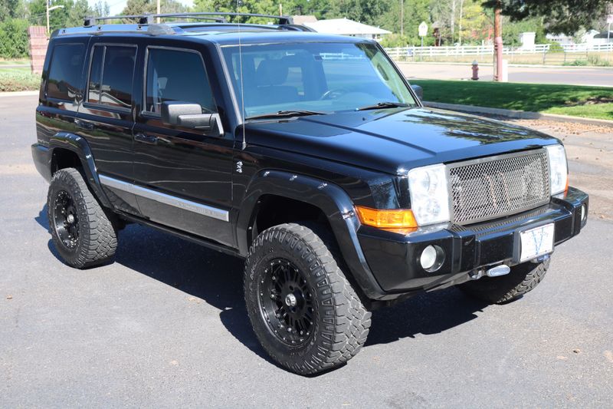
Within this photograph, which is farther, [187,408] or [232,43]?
[232,43]

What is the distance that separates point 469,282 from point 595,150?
798 cm

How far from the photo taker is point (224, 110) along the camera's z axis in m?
4.95

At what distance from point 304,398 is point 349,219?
1019 millimetres

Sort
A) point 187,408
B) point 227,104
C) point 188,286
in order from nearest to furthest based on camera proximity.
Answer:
point 187,408, point 227,104, point 188,286

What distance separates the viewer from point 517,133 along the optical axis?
190 inches

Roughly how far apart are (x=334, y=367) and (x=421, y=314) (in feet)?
3.87

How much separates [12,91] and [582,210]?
29.0 meters

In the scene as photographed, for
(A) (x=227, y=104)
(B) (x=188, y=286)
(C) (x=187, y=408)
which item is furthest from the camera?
(B) (x=188, y=286)

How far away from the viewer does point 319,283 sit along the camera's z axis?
4.18 metres

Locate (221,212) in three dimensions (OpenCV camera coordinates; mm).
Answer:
(-560, 56, 4996)

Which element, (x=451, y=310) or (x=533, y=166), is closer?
(x=533, y=166)

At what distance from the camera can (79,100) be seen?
6.45 meters

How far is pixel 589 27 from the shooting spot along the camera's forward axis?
19.2 meters

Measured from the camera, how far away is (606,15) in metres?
18.9

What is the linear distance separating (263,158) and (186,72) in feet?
3.60

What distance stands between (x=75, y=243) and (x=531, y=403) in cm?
418

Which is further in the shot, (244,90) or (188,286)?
(188,286)

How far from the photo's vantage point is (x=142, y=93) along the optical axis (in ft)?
18.6

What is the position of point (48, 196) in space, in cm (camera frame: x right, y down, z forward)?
(-232, -8, 681)

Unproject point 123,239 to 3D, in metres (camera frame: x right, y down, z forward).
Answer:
(-1.84, 0.36, 7.61)

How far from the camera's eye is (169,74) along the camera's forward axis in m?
5.46

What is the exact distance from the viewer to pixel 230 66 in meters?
5.05
